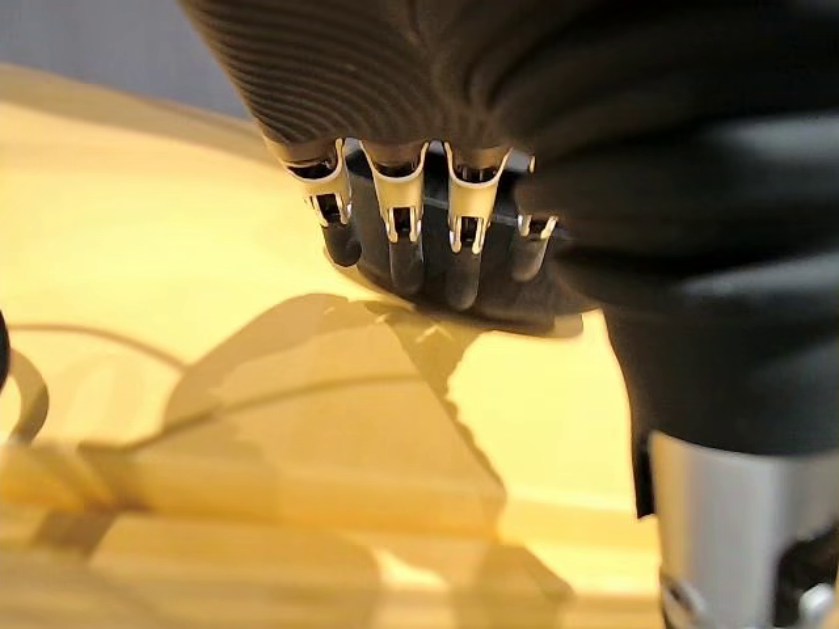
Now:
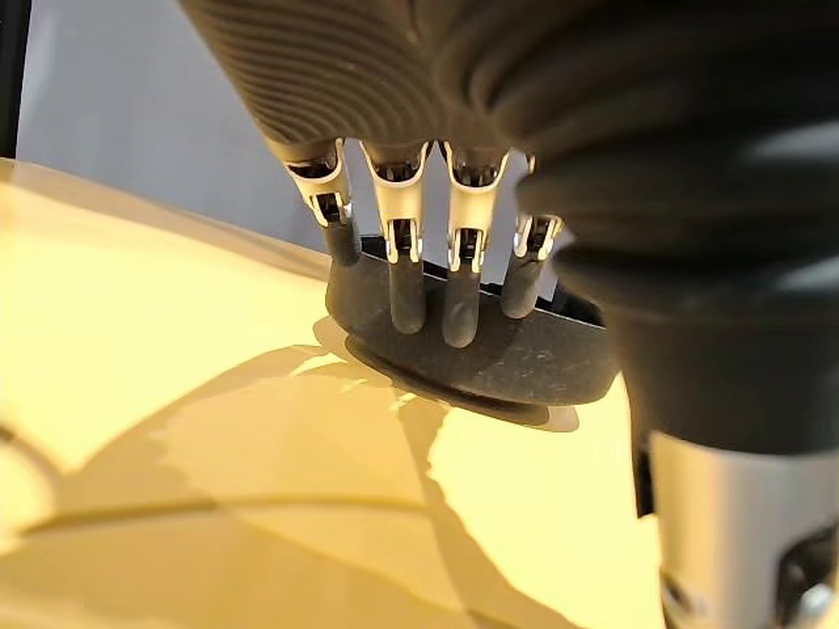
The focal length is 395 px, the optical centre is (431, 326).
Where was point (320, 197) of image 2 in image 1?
on the gripper
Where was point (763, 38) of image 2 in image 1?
on the gripper
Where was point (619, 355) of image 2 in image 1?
on the gripper
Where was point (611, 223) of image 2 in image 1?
on the gripper
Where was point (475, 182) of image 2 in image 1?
on the gripper
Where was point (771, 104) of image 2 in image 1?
on the gripper
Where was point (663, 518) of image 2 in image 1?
on the gripper
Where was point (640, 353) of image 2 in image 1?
on the gripper
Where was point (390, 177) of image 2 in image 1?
on the gripper
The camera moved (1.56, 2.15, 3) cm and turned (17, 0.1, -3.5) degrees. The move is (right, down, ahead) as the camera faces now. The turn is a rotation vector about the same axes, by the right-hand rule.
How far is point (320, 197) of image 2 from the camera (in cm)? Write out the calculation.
Same point in image 1: it moves with the camera, so can't triangulate
Depth by eye ~ 12.9 cm
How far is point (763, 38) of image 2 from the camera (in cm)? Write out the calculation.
Same point in image 1: it moves with the camera, so can't triangulate
Depth by eye ~ 3.9 cm
